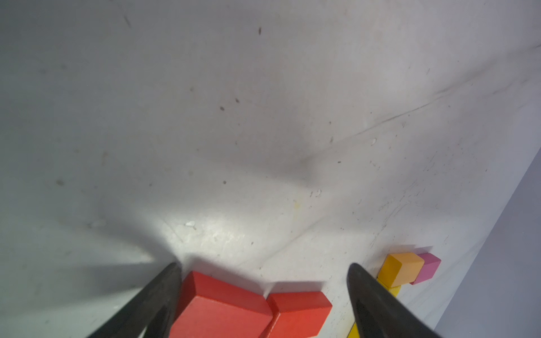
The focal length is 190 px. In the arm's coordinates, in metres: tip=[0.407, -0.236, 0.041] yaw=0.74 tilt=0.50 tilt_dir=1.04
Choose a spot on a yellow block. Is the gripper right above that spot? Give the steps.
Yellow block: at (403, 265)
Going straight down, the gripper lands at: (249, 245)
Error right in the image ≈ 0.164 m
Error up in the image ≈ -0.077 m
Image right, in the arm's axes = (cos(yaw), sin(yaw)) = (cos(0.74), sin(0.74)) = (0.738, 0.674)
Image up, in the arm's axes = (-sin(yaw), cos(yaw)) = (-0.674, 0.738)
Move = error right * image right + error up * image up = 0.164 * (0.738, 0.674) + (-0.077) * (-0.674, 0.738) = (0.173, 0.054) m
Goal = tip + move = (0.407, -0.236) + (0.173, 0.054) = (0.580, -0.182) m
Length of the move = sqrt(0.173^2 + 0.054^2) = 0.181 m
Lined up (within 0.02 m)? 0.181 >= 0.02, so no
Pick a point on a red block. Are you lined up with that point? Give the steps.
Red block: at (218, 310)
Going straight down, the gripper lands at: (249, 245)
Error right in the image ≈ -0.023 m
Error up in the image ≈ -0.019 m
Image right, in the arm's axes = (cos(yaw), sin(yaw)) = (cos(0.74), sin(0.74)) = (0.738, 0.674)
Image up, in the arm's axes = (-sin(yaw), cos(yaw)) = (-0.674, 0.738)
Move = error right * image right + error up * image up = -0.023 * (0.738, 0.674) + (-0.019) * (-0.674, 0.738) = (-0.004, -0.030) m
Goal = tip + move = (0.407, -0.236) + (-0.004, -0.030) = (0.403, -0.266) m
Length of the move = sqrt((-0.004)^2 + (-0.030)^2) = 0.030 m
Lined up (within 0.02 m)? 0.030 >= 0.02, so no
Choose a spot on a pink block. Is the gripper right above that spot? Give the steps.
Pink block: at (432, 262)
Going straight down, the gripper lands at: (249, 245)
Error right in the image ≈ 0.244 m
Error up in the image ≈ -0.109 m
Image right, in the arm's axes = (cos(yaw), sin(yaw)) = (cos(0.74), sin(0.74)) = (0.738, 0.674)
Image up, in the arm's axes = (-sin(yaw), cos(yaw)) = (-0.674, 0.738)
Move = error right * image right + error up * image up = 0.244 * (0.738, 0.674) + (-0.109) * (-0.674, 0.738) = (0.254, 0.084) m
Goal = tip + move = (0.407, -0.236) + (0.254, 0.084) = (0.661, -0.152) m
Length of the move = sqrt(0.254^2 + 0.084^2) = 0.268 m
Lined up (within 0.02 m)? 0.268 >= 0.02, so no
